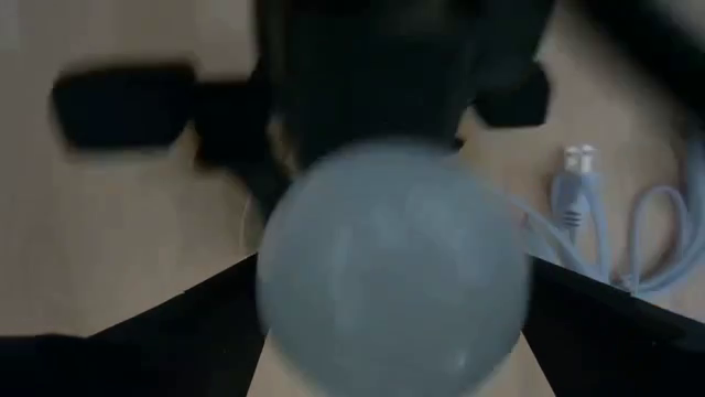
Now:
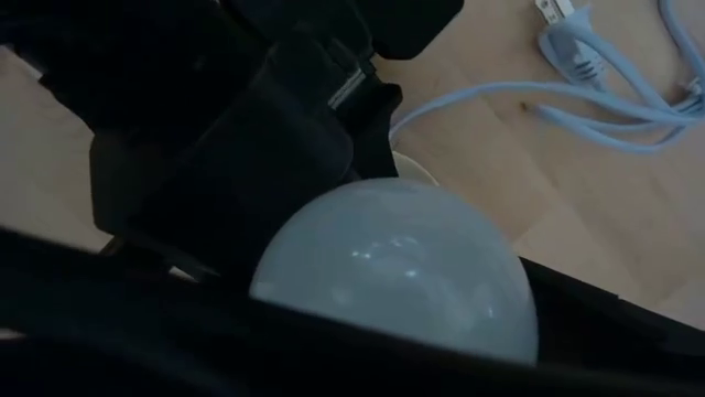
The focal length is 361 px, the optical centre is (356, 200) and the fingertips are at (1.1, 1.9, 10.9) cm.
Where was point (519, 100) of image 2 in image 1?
[525, 212]
